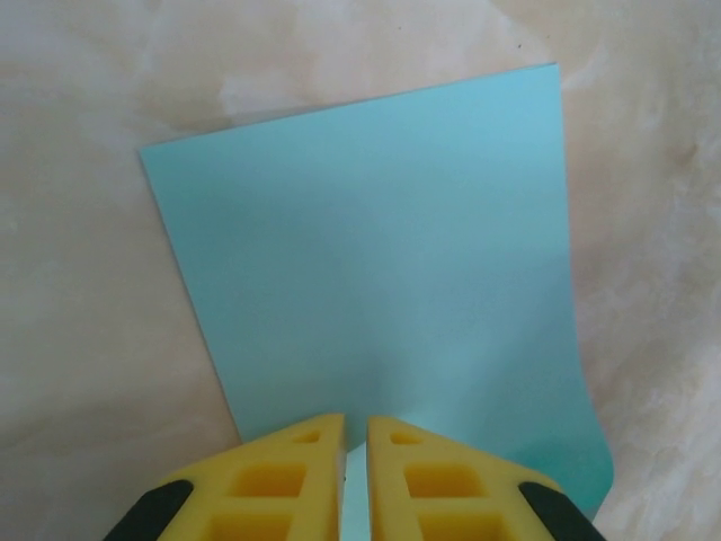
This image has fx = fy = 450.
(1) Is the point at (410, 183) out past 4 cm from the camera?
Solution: Yes.
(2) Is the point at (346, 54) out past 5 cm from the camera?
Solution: Yes.
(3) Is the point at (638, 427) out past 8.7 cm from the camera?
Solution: Yes.
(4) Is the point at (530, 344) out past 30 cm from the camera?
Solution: No.
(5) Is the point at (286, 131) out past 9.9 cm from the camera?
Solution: No.
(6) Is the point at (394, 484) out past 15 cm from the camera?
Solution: No.
